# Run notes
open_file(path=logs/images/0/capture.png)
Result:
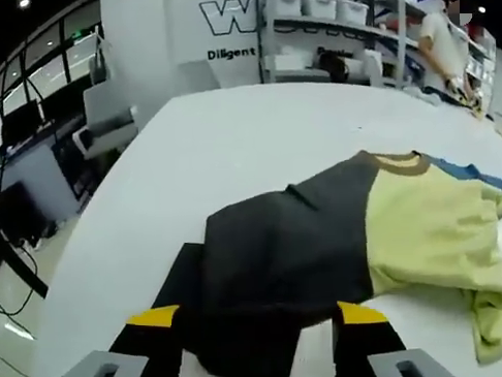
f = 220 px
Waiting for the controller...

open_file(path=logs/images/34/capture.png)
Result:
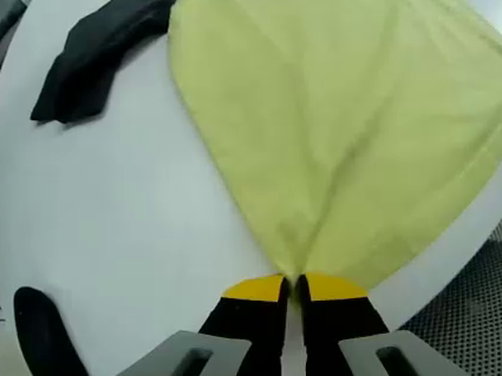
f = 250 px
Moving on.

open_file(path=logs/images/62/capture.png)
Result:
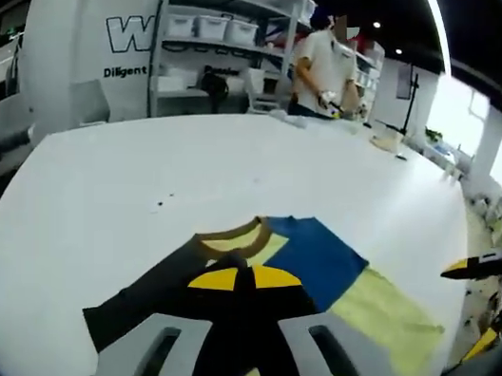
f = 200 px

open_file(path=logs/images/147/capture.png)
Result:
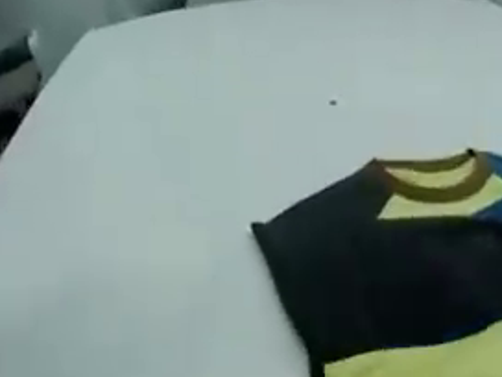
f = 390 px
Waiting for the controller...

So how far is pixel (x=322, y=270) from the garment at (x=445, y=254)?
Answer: Straight line: 0.103 m.
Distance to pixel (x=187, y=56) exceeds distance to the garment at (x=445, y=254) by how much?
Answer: About 0.382 m.
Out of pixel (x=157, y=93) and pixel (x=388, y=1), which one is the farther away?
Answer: Probably pixel (x=388, y=1).
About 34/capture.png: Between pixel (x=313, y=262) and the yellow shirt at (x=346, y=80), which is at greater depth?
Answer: Looks like the yellow shirt at (x=346, y=80).
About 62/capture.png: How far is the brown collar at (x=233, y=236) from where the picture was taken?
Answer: Depth: 0.318 m.
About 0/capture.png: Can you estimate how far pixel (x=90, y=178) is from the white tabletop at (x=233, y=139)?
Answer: 1.978 m or so.
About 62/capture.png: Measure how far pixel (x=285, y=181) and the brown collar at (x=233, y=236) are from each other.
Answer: Roughly 0.237 m in a straight line.
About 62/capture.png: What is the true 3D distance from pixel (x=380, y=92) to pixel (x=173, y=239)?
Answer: roughly 5.707 m
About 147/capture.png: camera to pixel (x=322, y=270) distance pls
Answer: 0.284 m or so.
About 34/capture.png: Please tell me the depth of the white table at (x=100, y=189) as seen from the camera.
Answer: 0.149 m or so.
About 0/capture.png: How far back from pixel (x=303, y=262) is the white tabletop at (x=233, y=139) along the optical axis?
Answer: By about 0.228 m.
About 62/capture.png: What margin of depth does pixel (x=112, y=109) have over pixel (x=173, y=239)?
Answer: Depth difference is 1.543 m.
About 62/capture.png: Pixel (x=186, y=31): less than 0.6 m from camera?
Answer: no
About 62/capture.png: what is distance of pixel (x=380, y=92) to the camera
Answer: About 4.035 m from the camera.
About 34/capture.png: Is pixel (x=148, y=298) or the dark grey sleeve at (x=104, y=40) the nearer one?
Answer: Pixel (x=148, y=298) is nearer.
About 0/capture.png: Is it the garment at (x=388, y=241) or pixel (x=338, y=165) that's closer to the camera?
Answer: That's the garment at (x=388, y=241).
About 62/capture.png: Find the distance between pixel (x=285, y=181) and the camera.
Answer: About 0.503 m.
